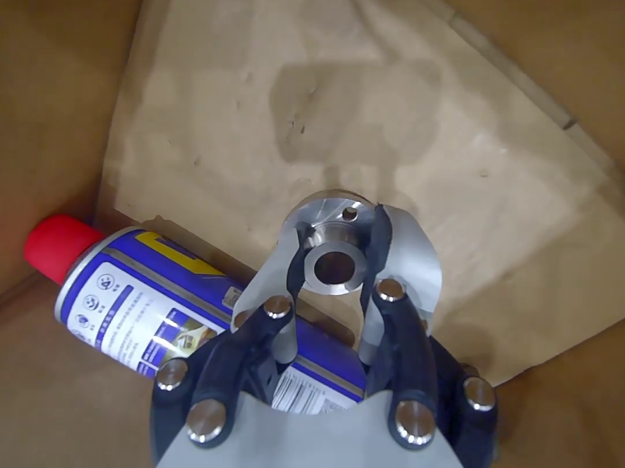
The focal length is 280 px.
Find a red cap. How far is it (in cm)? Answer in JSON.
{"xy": [59, 238], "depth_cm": 13.4}
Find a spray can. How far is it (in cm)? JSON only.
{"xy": [136, 295], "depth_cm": 12.3}
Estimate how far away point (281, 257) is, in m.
0.108
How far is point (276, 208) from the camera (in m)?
0.147
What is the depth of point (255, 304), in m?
0.089
